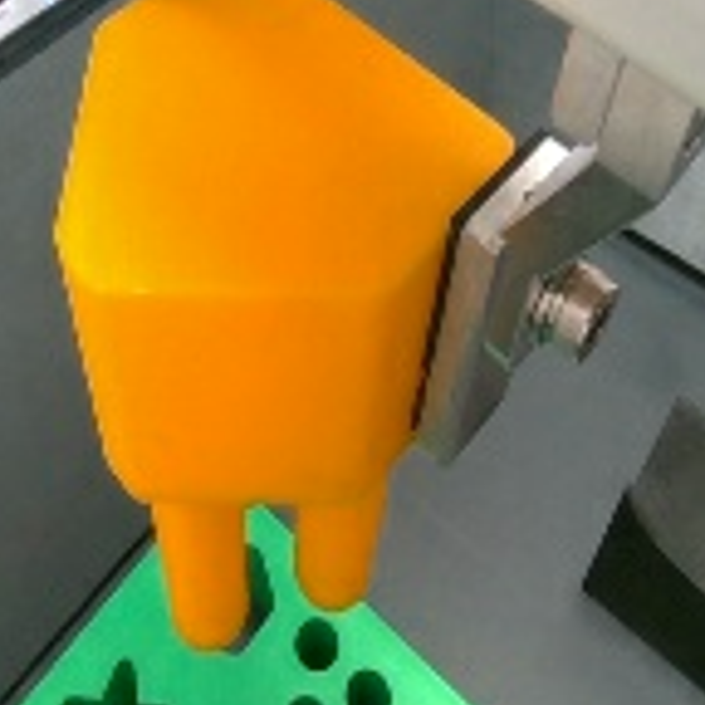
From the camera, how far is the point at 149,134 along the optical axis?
11.8 cm

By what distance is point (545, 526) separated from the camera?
481mm

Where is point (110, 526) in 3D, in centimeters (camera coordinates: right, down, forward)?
(-14.4, 7.7, 43.9)

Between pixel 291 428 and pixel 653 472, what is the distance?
42.1 cm

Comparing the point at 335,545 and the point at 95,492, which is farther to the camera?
the point at 95,492

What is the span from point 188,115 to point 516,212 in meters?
0.05

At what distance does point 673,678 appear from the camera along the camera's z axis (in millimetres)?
435

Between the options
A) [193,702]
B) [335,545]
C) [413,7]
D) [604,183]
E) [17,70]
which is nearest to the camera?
[604,183]

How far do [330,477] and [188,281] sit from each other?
0.04 metres

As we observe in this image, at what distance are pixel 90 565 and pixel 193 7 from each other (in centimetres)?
34.9

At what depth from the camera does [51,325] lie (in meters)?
0.42

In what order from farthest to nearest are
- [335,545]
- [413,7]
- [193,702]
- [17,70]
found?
1. [413,7]
2. [17,70]
3. [193,702]
4. [335,545]

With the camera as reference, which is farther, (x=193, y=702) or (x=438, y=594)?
(x=438, y=594)

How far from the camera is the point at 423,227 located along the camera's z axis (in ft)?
0.38

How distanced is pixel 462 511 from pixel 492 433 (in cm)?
5.2

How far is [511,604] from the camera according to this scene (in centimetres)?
45.1

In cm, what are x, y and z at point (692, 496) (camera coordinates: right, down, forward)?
(20.5, 6.7, 48.6)

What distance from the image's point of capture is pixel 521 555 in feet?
1.54

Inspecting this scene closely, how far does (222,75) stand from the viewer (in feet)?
0.42

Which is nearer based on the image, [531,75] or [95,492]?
[95,492]

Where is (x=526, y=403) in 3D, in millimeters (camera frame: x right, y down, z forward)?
(115, 27, 529)

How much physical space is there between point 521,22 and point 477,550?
34.5 cm

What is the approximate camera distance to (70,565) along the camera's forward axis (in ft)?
1.39
